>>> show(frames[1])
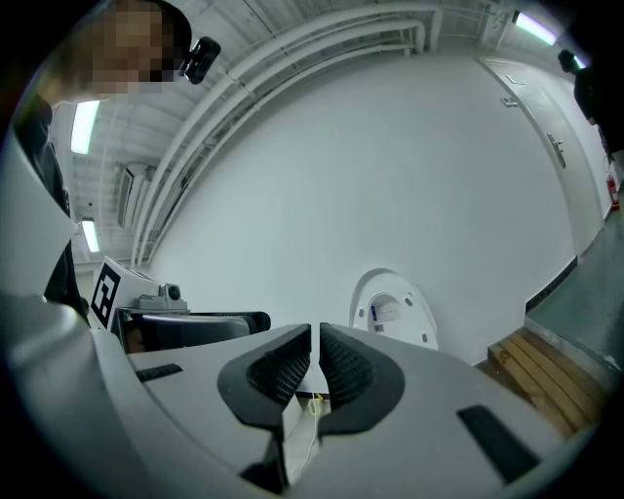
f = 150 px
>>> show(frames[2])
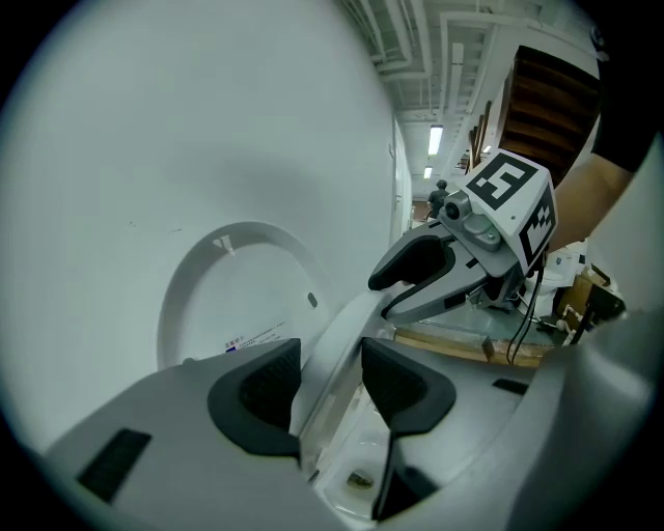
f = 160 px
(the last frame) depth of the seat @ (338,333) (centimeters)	9.9
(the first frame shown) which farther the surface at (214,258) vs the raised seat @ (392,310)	surface at (214,258)
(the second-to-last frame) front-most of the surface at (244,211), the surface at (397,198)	surface at (397,198)
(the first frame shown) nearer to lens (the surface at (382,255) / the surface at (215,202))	surface at (382,255)
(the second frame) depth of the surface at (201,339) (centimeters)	17.7
